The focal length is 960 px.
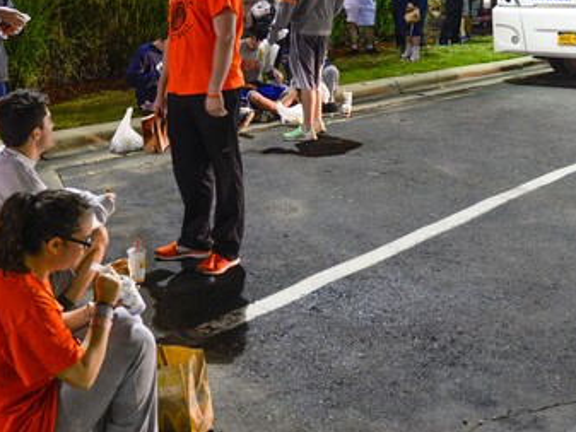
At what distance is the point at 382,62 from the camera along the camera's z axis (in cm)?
1429

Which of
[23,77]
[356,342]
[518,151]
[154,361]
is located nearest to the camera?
[154,361]

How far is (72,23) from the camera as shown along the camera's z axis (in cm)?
1253

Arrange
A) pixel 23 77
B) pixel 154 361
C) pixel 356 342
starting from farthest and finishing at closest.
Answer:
pixel 23 77, pixel 356 342, pixel 154 361

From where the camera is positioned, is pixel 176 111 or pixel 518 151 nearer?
pixel 176 111

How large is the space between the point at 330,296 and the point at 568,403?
160cm

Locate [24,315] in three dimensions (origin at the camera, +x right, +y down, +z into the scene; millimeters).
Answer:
(-826, 307, 3140)

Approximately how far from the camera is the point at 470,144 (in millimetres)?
8787

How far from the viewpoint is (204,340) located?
4733 mm

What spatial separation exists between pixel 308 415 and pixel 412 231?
255 centimetres

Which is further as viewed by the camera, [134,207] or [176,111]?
[134,207]

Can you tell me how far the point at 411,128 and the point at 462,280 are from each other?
14.3ft

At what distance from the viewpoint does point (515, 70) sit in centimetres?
1416

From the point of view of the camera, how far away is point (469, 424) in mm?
3823

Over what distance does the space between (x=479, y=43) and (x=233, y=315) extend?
13.5m

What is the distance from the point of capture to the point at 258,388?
4.22 metres

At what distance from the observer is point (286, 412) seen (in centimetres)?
400

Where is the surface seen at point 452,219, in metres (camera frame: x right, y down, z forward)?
(1.12, 0.02, 6.53)

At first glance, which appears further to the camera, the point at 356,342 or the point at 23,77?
the point at 23,77

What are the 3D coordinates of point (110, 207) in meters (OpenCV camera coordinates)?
(-0.69, -0.04, 3.83)

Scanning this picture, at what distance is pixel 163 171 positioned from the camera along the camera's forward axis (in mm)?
8030

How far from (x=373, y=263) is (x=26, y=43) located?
711 centimetres

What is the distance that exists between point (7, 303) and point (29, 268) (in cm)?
13
